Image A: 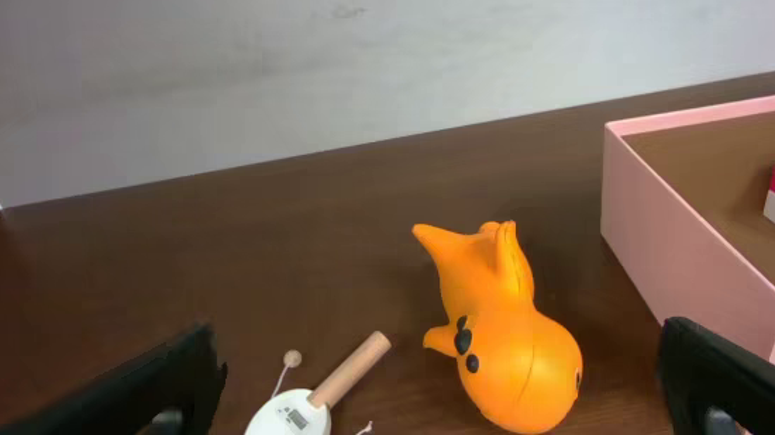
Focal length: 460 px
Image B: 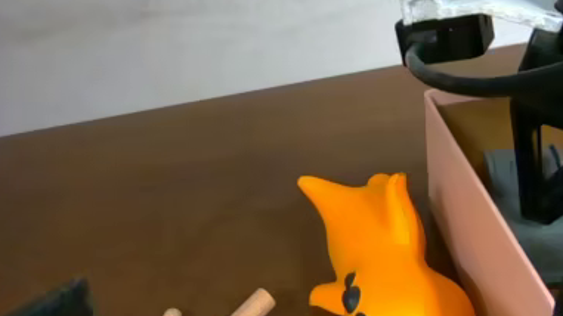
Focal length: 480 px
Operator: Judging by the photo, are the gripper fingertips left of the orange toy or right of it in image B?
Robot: left
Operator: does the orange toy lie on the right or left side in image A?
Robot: right
